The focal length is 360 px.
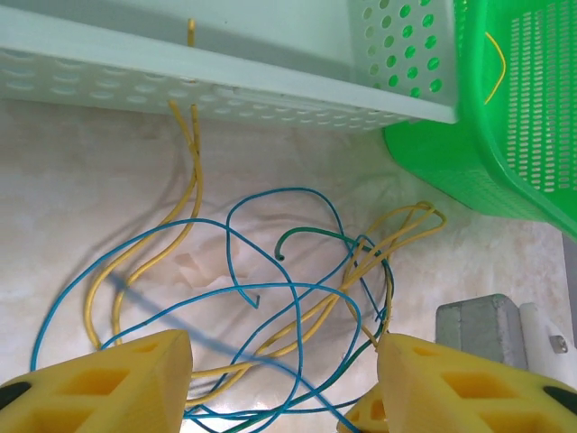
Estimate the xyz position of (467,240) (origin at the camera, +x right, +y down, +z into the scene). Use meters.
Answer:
(0.197, 0.022, 0.375)

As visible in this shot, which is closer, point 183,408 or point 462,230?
point 183,408

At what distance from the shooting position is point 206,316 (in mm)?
199

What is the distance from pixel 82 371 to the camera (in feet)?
0.230

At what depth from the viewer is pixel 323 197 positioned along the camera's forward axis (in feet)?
0.839

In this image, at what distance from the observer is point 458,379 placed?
0.071 meters

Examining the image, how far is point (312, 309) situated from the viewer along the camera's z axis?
0.235 m

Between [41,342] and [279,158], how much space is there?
16.4 cm

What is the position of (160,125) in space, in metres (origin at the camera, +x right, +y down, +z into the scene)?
(-0.067, -0.051, 0.193)

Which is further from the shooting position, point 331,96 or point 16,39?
point 331,96

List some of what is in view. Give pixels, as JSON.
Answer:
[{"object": "green cable", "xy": [315, 230]}, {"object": "yellow cable", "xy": [193, 172]}, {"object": "blue cable", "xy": [297, 188]}]

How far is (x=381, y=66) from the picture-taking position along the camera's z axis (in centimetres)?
26.4

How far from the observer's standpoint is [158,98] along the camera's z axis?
16.5cm

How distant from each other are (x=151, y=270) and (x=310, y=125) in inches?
5.53

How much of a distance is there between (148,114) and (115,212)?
5.6 centimetres

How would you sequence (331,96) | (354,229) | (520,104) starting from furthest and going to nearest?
(520,104), (354,229), (331,96)

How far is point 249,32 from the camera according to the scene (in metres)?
0.230

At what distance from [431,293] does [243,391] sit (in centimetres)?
20.3
